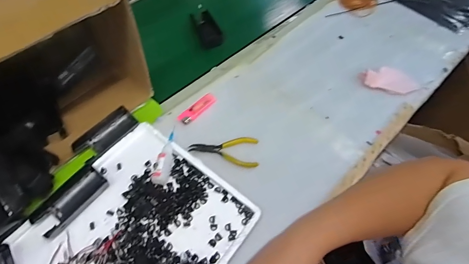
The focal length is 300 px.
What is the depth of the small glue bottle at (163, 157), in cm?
48.1
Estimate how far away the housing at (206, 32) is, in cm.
69.3
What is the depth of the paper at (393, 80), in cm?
60.4
